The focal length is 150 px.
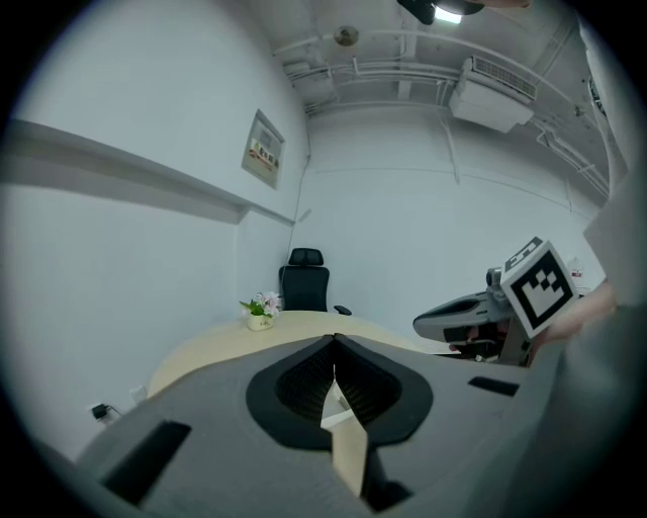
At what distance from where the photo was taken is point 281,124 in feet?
3.837

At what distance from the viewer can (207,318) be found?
826 mm

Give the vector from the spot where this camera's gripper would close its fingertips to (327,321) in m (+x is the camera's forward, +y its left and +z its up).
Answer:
(0.746, 0.010, -0.308)

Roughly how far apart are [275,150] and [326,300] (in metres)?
1.589

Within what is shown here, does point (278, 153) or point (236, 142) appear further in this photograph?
point (278, 153)

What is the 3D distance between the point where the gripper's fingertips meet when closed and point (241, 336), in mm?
694

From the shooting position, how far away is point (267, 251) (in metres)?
1.333

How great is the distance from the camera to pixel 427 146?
1356 millimetres

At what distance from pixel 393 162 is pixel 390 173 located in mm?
154

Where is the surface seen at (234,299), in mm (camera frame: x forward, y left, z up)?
(1066, 729, -318)

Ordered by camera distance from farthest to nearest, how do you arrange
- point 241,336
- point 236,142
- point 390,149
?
1. point 390,149
2. point 236,142
3. point 241,336

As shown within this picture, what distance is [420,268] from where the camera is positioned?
4.700 feet

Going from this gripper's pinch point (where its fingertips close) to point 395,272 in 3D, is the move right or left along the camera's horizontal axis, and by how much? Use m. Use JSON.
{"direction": "right", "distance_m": 0.697}

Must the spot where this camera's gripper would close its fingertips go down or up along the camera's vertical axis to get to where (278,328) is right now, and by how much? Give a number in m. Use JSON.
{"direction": "down", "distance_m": 0.299}

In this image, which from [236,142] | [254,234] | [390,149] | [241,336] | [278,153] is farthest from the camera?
[390,149]

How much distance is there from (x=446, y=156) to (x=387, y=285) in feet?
5.463

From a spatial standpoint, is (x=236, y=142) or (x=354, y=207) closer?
(x=236, y=142)

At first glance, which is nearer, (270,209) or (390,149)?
(270,209)

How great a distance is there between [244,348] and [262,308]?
19.7cm

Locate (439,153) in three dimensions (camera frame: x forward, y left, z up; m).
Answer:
(1.322, -1.294, 1.231)

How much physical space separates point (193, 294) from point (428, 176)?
2305 mm

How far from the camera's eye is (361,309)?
1.591 meters

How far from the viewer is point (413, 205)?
1.435m

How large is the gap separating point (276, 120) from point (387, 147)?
4.053ft

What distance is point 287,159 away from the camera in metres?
1.372

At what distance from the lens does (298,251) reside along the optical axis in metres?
1.541

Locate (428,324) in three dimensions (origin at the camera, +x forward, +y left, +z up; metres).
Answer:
(0.166, -0.128, -0.083)
